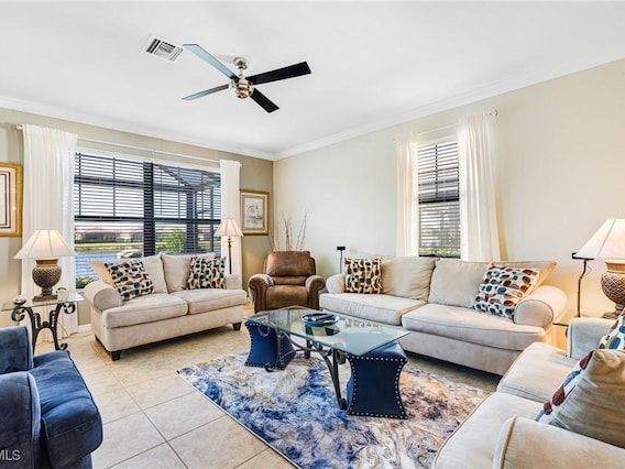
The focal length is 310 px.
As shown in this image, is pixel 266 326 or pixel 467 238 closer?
pixel 266 326

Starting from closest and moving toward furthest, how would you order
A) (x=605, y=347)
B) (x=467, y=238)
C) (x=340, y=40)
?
1. (x=605, y=347)
2. (x=340, y=40)
3. (x=467, y=238)

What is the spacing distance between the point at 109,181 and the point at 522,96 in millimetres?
4879

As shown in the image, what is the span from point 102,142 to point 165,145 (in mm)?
809

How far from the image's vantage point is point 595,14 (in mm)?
2280

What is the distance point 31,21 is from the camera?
209cm

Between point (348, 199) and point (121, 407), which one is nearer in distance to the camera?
point (121, 407)

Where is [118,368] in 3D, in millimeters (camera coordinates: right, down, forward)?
(-1752, 1203, 2727)

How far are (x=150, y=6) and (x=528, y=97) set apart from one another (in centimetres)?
336

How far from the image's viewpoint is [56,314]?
2.75 meters

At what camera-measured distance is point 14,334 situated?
64.6 inches

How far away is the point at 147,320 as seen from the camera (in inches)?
119

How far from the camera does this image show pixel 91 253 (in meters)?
3.87

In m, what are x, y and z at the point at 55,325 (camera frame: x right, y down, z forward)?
(-2.37, 0.84, 2.76)

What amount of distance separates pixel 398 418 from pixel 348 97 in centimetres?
306

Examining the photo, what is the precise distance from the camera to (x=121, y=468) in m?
1.54

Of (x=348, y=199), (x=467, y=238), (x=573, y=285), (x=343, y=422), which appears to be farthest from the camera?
(x=348, y=199)

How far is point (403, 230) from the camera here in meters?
3.95

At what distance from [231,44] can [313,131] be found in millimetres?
2256

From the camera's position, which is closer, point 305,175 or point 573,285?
point 573,285

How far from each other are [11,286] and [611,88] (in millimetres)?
6104

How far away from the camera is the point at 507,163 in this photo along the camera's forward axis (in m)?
3.29

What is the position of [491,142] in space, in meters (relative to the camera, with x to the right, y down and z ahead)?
(1.86, -0.96, 3.37)
